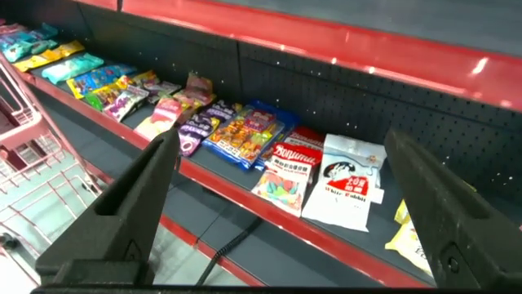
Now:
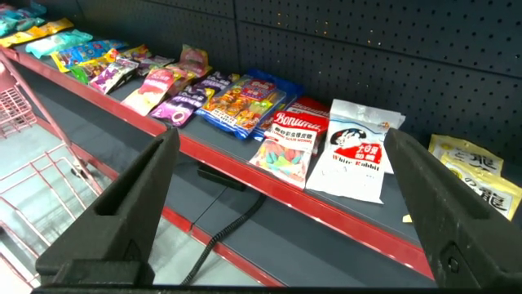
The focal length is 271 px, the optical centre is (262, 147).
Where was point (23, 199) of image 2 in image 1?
[38, 214]
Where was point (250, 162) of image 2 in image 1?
[252, 191]
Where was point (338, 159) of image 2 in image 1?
[329, 190]
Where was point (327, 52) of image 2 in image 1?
[321, 90]
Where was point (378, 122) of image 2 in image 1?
[366, 155]
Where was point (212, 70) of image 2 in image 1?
[216, 98]
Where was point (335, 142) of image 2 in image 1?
[328, 175]
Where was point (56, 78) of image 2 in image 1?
[71, 103]
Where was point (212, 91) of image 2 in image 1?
[217, 121]
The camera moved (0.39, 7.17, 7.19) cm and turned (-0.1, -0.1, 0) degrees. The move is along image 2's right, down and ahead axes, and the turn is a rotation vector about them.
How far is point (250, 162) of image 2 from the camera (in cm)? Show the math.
Match in image 1: (252, 191)
Lens distortion: small
Without the rotation = (252, 191) rotated by (0.1, 0.1, 0) degrees = (252, 191)
Shift in y = 191 - 162 = 29 px
Pixels from centre = 191 - 147 = 44 px
Depth = (focal length * move down - pixels from centre * move ahead) / shift = (271 * 7.17 - 44 * 7.19) / 29 = (1943.07 - 316.36) / 29 = 1626.71 / 29 = 56.1 cm
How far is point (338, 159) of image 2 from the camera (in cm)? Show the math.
Match in image 1: (329, 190)
Lens distortion: small
Without the rotation = (329, 190) rotated by (0.1, 0.1, 0) degrees = (329, 190)
Shift in y = 190 - 159 = 31 px
Pixels from centre = 190 - 147 = 43 px
Depth = (focal length * move down - pixels from centre * move ahead) / shift = (271 * 7.17 - 43 * 7.19) / 31 = (1943.07 - 309.17) / 31 = 1633.9 / 31 = 52.7 cm
